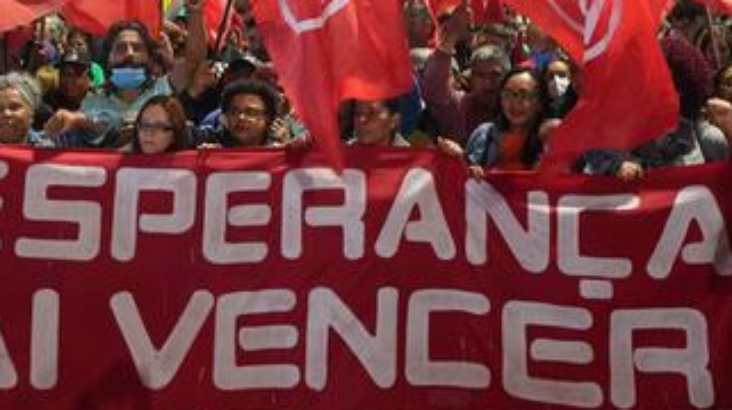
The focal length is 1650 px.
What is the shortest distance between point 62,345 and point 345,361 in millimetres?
1035

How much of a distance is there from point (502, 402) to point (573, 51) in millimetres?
1397

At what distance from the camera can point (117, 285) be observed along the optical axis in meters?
5.98

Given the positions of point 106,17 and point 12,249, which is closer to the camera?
point 12,249

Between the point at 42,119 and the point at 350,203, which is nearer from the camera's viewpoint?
the point at 350,203

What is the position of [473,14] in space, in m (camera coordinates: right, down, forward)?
(0.79, -1.41, 12.24)

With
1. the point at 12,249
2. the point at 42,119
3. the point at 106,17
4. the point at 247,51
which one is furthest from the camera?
the point at 247,51

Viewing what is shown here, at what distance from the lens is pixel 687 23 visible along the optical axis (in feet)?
37.7

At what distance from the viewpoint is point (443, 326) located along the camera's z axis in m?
6.18

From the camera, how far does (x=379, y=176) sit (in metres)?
6.23

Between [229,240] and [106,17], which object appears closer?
[229,240]

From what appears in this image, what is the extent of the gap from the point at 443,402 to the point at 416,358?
19 centimetres

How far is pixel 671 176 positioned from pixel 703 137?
25.5 inches

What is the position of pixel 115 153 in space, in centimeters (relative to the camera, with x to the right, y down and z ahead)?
(-94, -19, 614)

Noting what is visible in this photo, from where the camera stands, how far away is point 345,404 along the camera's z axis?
6098 millimetres

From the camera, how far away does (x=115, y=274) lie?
598cm

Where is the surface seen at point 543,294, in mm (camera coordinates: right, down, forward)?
(662, 335, 6270)

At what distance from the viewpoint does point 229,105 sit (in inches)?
260

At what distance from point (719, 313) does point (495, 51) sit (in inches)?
104

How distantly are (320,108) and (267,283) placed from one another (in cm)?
68

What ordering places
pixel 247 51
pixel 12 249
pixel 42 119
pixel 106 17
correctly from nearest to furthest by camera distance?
pixel 12 249, pixel 42 119, pixel 106 17, pixel 247 51

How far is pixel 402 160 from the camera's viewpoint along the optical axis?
6.26 metres

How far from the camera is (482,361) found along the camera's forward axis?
619 cm
